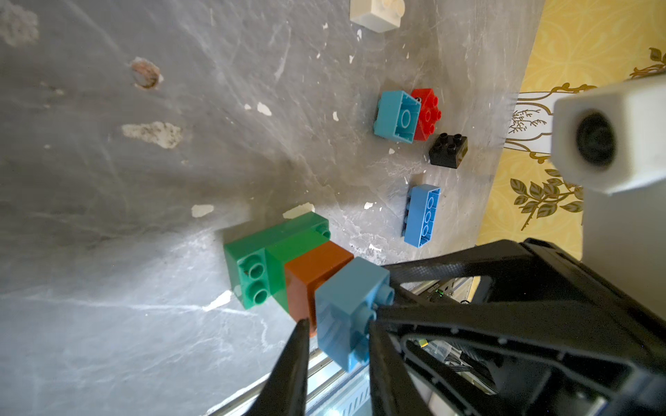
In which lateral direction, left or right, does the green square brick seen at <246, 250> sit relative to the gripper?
Left.
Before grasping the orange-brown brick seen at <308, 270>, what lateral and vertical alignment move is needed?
Left 12 millimetres / up 10 millimetres.
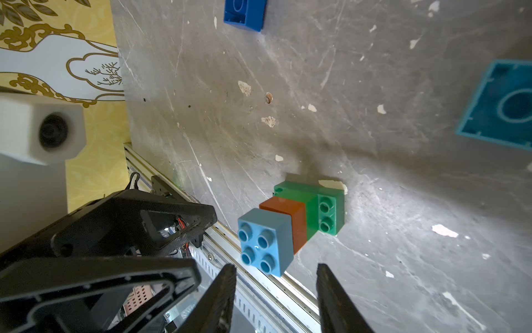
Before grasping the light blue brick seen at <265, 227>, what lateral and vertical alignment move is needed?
Left 5 millimetres / up 5 millimetres.
